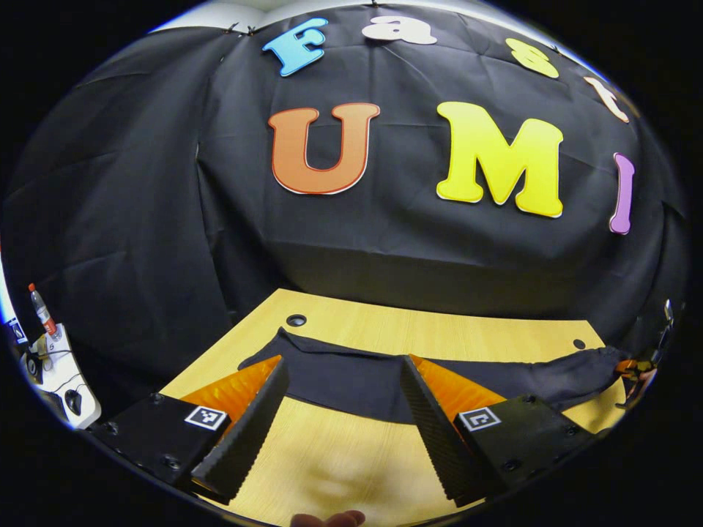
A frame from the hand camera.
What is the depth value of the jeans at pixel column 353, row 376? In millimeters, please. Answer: 396 mm
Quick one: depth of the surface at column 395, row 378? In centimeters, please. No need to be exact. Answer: 39 cm
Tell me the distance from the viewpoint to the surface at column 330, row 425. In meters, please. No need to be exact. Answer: 0.29 m
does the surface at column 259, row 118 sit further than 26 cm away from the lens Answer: yes
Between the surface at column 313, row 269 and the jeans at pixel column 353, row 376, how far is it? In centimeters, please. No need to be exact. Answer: 38 cm
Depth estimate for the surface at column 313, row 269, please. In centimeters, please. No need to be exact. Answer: 68 cm
